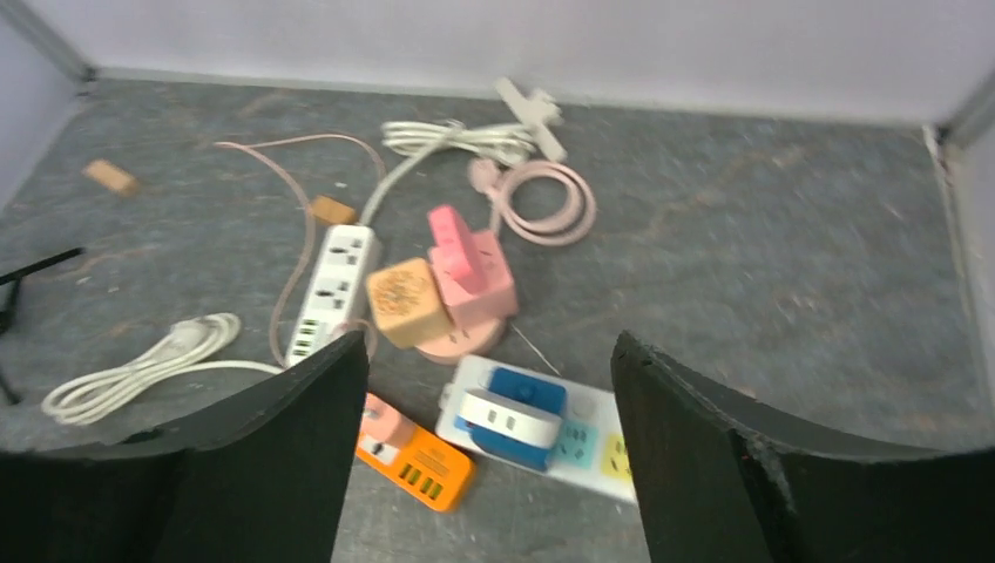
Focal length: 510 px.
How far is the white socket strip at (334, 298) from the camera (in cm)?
50.2
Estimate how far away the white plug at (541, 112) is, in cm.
60.6
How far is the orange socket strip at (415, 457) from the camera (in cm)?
40.3
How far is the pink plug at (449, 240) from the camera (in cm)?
39.1
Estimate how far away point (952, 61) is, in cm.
48.7
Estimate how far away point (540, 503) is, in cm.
42.5
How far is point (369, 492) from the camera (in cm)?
44.8
